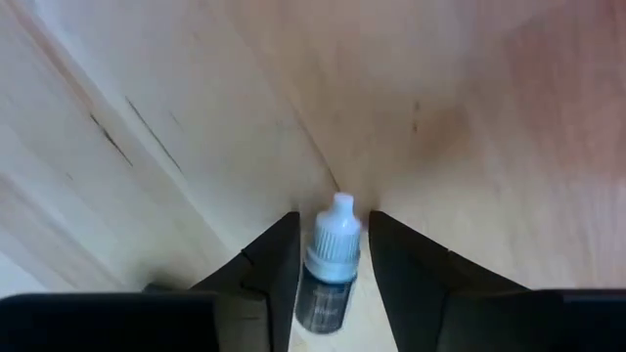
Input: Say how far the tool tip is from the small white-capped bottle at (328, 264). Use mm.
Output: 14
